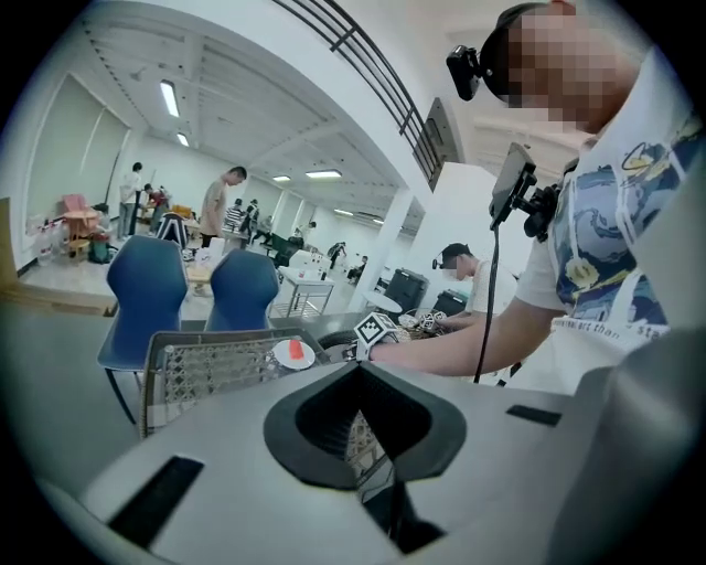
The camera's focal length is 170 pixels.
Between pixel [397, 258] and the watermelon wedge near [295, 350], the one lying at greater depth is pixel [397, 258].
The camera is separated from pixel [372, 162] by 8.4 ft.
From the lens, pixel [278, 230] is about 19.3 ft away.
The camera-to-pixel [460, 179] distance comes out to 9.0 ft.
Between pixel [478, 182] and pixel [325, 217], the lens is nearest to pixel [478, 182].
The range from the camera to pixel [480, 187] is 8.3 ft.
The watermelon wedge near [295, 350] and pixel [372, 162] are 10.3 ft apart.
